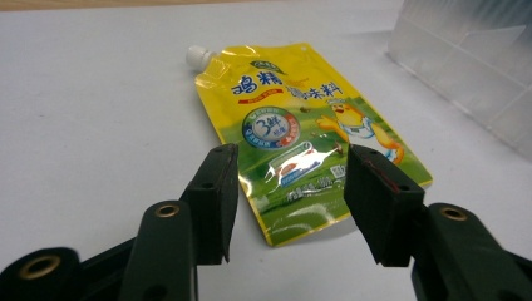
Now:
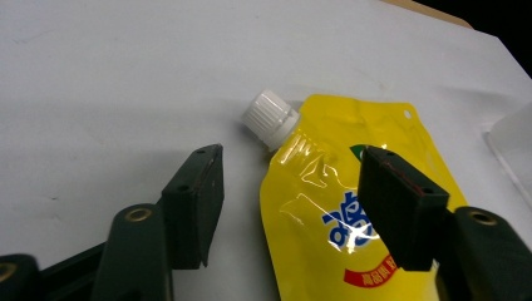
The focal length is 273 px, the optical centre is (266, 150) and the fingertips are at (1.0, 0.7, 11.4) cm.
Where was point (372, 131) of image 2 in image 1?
[272, 59]
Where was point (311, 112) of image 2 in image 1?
[227, 54]
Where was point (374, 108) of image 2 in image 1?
[276, 50]
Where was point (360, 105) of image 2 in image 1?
[264, 50]
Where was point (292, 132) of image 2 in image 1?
[212, 59]
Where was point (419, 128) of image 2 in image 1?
[312, 53]
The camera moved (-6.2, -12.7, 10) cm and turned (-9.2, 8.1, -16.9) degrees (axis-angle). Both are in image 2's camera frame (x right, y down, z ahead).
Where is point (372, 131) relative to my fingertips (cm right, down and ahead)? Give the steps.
In image 1: (272, 59)
Lens distortion: small
With the camera's turn undone = (272, 59) rotated by (9.2, -8.1, 16.9) degrees = (268, 8)
Shift in y = 8 - 131 = -123 px
Pixels from centre = 8 - 150 = -142 px
Depth = (focal length × move down - pixels from centre × move ahead) / shift = (273 × (-12.7) - (-142) × 10) / (-123) = (-3467.1 - (-1420)) / (-123) = -2047.1 / (-123) = 16.6 cm
Right of the camera = (x - centre x) × depth / focal length = (372 - 266) × 16.6 / 273 = 6.4 cm
Down from the camera = (y - centre y) × depth / focal length = (131 - 150) × 16.6 / 273 = -1.2 cm
From the fingertips = (right, down, depth) - fingertips = (6.4, -1.2, 16.6) - (1.0, 0.7, 11.4) = (5.4, -1.9, 5.2) cm
Between the fingers? no
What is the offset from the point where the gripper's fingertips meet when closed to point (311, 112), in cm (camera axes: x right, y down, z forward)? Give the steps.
In image 1: (227, 54)
Lens distortion: small
With the camera's turn undone = (227, 54) rotated by (9.2, -8.1, 16.9) degrees = (222, -15)
Shift in y = -15 - 112 = -127 px
Pixels from centre = -15 - 150 = -165 px
Depth = (focal length × move down - pixels from centre × move ahead) / shift = (273 × (-12.7) - (-165) × 10) / (-127) = (-3467.1 - (-1650)) / (-127) = -1817.1 / (-127) = 14.3 cm
Right of the camera = (x - centre x) × depth / focal length = (311 - 266) × 14.3 / 273 = 2.4 cm
Down from the camera = (y - centre y) × depth / focal length = (112 - 150) × 14.3 / 273 = -2.0 cm
From the fingertips = (right, down, depth) - fingertips = (2.4, -2.0, 14.3) - (1.0, 0.7, 11.4) = (1.4, -2.7, 2.9) cm
Between the fingers? no
